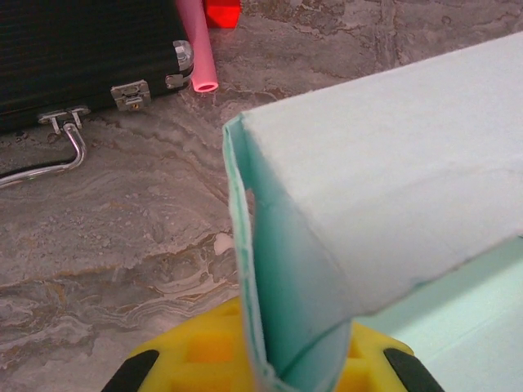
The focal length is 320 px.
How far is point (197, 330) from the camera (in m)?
0.070
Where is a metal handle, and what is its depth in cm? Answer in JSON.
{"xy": [22, 175], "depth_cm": 24.1}
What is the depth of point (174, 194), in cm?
27.9
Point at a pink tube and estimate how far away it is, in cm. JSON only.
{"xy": [191, 11], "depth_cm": 27.3}
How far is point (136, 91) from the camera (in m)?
0.242
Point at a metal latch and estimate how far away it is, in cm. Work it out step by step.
Location: (133, 95)
Edges: (115, 101), (149, 92)
Apparent span = √((149 - 115)² + (101 - 92)²) = 35 px
Physical span ≈ 2.6 cm
Distance = focal length × physical span / apparent span = 320 × 2.6 / 35 = 23.8 cm
